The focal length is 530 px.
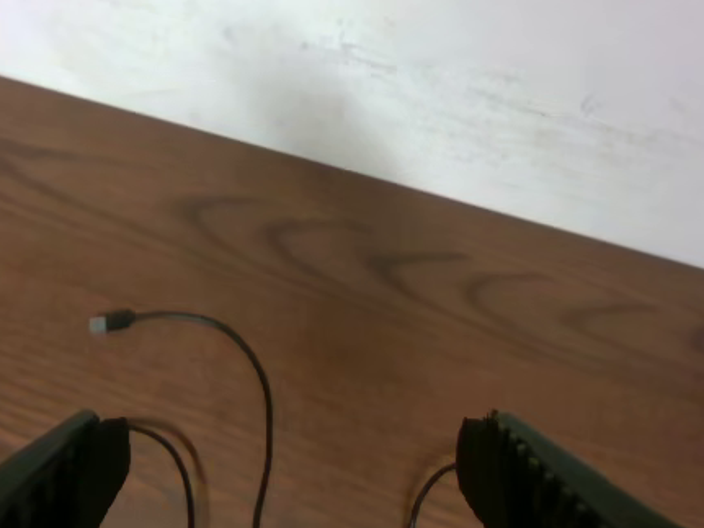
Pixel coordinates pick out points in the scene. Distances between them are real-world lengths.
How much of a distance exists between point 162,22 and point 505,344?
16.90 inches

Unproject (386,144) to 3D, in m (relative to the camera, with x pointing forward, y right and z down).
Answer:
(0.534, 0.033, -0.119)

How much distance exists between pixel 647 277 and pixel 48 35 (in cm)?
65.9

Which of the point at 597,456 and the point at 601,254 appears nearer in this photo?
the point at 597,456

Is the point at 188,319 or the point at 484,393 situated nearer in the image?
the point at 188,319

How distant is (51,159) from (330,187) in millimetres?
284

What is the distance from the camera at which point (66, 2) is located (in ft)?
1.450

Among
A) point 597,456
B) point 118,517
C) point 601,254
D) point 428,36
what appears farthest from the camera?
point 601,254

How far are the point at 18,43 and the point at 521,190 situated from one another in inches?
20.71

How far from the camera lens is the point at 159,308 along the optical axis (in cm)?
45.4

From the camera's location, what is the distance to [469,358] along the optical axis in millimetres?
503

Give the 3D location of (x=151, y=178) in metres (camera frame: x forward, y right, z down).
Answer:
(0.513, -0.202, -0.085)

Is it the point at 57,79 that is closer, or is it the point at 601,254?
the point at 57,79

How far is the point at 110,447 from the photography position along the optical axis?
0.095 m

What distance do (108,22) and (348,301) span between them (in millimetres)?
336

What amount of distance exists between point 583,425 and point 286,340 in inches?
10.92

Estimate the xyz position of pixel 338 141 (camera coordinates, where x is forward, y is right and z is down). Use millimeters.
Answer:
(539, -14, -124)

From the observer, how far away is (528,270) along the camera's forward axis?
567 mm

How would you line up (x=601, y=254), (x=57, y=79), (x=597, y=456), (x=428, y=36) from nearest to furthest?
1. (x=428, y=36)
2. (x=597, y=456)
3. (x=57, y=79)
4. (x=601, y=254)

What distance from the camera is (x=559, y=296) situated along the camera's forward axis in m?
0.560

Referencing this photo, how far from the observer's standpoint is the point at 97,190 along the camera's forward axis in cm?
49.3

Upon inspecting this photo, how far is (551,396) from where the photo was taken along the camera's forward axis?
50.6 centimetres

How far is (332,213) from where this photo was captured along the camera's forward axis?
0.544 metres
